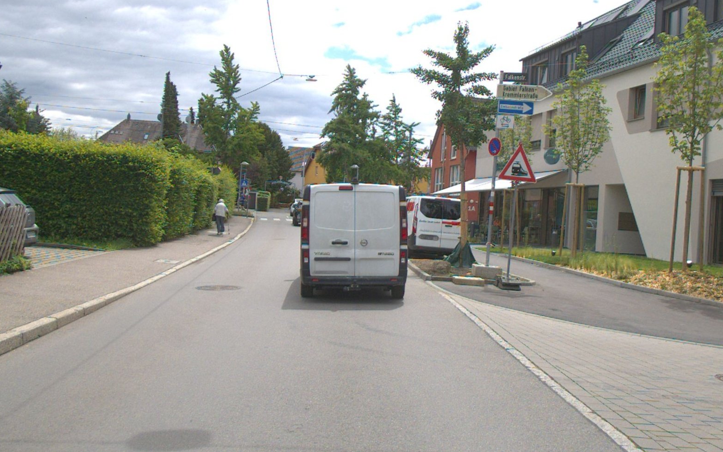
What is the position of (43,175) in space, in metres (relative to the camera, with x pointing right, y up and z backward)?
(-8.50, 1.28, -20.18)

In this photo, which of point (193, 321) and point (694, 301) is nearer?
point (193, 321)

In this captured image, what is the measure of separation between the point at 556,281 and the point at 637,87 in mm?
13758

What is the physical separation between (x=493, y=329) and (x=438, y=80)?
10467 mm

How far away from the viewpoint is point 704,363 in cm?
896

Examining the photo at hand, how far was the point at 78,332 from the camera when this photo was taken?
9.50 meters

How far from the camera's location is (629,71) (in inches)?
1133

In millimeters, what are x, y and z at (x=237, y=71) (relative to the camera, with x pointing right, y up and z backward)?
(-10541, 12527, -63616)

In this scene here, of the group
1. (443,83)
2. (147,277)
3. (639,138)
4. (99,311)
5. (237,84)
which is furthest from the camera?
(237,84)

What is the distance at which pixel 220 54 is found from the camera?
6490 cm

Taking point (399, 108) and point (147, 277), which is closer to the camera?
point (147, 277)

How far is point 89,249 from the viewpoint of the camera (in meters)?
19.5

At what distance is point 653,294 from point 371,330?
29.9ft

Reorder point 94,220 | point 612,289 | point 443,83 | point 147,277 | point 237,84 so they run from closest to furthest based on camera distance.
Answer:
1. point 147,277
2. point 612,289
3. point 443,83
4. point 94,220
5. point 237,84

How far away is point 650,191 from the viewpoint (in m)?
27.0

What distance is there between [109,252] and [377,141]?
4845cm

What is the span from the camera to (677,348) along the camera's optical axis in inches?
397

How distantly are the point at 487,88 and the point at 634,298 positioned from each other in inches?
280

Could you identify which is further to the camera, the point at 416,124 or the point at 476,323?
the point at 416,124

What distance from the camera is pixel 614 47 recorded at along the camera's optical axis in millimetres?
33392

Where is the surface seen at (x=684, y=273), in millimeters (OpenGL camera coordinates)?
(7430, -1051, -17082)

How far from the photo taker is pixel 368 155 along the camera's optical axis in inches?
2258

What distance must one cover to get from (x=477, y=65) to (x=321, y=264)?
30.5 ft
